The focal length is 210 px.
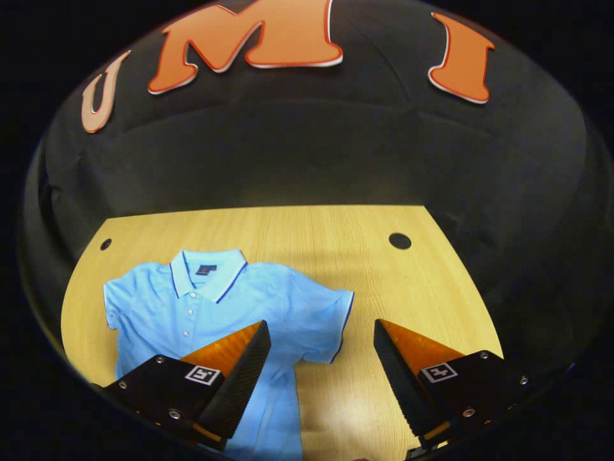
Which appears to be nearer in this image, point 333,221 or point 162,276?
point 162,276

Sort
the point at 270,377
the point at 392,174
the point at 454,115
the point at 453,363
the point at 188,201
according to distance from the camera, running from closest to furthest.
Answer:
the point at 453,363 < the point at 270,377 < the point at 454,115 < the point at 392,174 < the point at 188,201

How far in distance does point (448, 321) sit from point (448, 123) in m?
0.42

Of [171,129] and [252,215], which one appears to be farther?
[252,215]

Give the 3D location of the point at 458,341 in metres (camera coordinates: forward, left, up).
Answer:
(0.221, -0.249, -0.208)

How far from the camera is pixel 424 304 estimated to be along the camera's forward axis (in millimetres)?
289

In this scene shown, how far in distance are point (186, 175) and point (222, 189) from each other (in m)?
0.10

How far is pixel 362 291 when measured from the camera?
0.32 m

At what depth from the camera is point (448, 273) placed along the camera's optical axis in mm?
334

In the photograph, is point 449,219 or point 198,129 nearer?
point 198,129

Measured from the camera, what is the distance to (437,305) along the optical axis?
0.28 meters

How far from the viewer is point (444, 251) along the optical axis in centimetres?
38.2

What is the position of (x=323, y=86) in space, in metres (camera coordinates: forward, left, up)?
(0.254, -0.023, 0.264)

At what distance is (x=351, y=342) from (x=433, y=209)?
452 mm

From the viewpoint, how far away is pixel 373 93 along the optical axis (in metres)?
0.26

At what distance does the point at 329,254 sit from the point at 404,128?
0.31 metres

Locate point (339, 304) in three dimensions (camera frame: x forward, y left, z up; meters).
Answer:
(0.297, -0.049, -0.130)

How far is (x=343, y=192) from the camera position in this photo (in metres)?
0.46

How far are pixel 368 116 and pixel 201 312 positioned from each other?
0.47m

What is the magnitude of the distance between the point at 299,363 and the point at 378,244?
0.29 m

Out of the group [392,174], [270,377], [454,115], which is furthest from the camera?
[392,174]

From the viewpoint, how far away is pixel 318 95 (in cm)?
26.9

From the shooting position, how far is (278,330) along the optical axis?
262 mm
